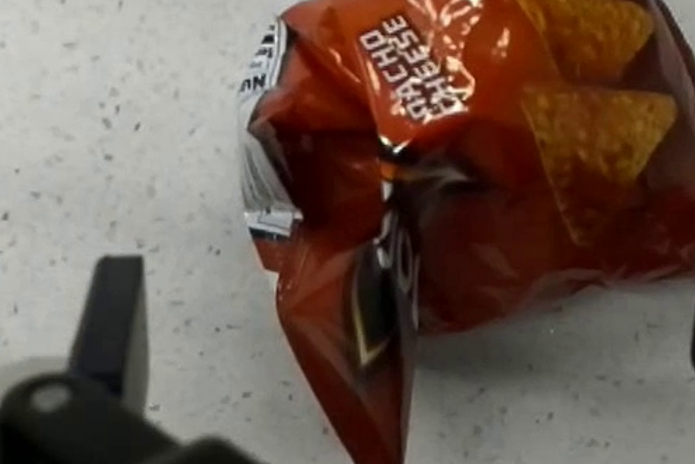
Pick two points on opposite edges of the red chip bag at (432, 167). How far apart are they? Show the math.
Actual span ≈ 11.8 cm
Opposite edges: (262, 267), (676, 25)
Span in the image = sqrt((676 - 262)^2 + (267 - 25)^2) = 480 px
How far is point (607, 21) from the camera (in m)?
0.233
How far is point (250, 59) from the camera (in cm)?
27.9
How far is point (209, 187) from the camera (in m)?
0.290
